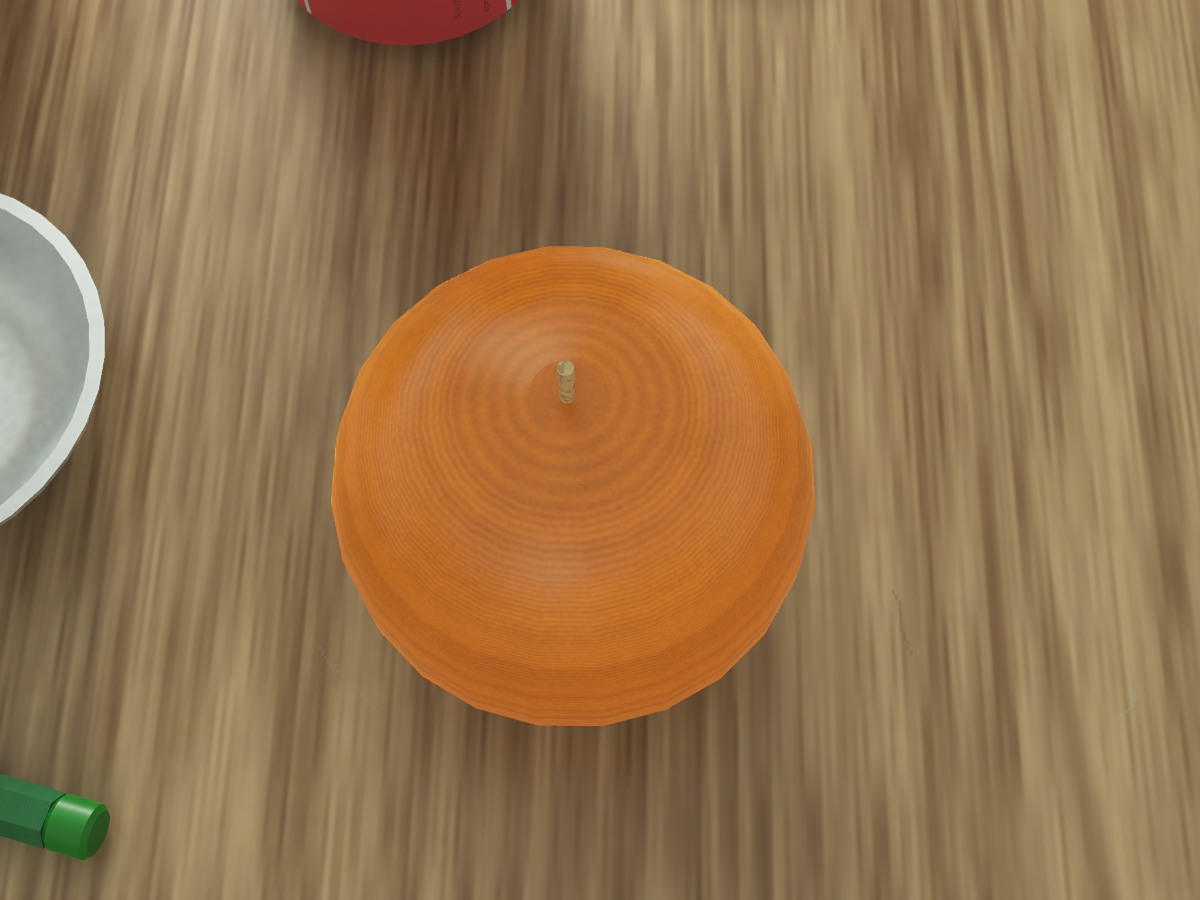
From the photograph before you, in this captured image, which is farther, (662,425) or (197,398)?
(197,398)

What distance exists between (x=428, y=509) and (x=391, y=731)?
0.245 feet

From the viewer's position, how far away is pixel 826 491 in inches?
11.97

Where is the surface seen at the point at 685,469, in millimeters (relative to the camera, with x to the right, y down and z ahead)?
(13, 3, 227)

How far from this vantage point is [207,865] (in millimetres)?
278

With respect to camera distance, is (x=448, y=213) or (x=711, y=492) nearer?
(x=711, y=492)

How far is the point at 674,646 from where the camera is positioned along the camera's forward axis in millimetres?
234

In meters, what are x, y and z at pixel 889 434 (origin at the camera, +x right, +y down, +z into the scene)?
(0.060, -0.003, 0.309)

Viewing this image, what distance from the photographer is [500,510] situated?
8.85 inches

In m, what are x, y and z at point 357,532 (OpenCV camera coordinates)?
(-0.039, 0.013, 0.241)

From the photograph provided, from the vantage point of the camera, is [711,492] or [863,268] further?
[863,268]

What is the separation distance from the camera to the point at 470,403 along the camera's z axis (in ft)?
0.752

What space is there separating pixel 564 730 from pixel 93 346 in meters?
0.119

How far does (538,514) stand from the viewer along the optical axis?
0.734 feet

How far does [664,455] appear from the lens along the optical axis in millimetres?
226

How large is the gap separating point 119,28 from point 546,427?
0.186 meters

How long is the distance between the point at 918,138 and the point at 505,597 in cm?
16.6

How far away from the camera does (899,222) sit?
327mm

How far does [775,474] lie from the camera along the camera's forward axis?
0.238 metres

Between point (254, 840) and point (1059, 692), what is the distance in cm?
15.6

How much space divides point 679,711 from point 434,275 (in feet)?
0.354
